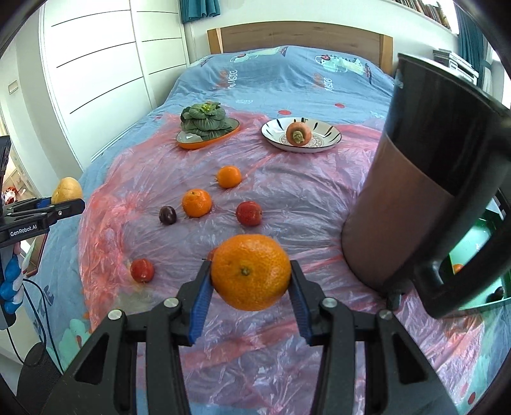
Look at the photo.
3D distance between the tangerine at <229, 175> and the small orange at <251, 268> (cm) = 25.2
the small orange at <251, 268> distance from lens (cm) = 9.2
the tangerine at <229, 175> span across (cm) = 4.2
the small orange at <251, 268> width estimate (cm) = 4.2
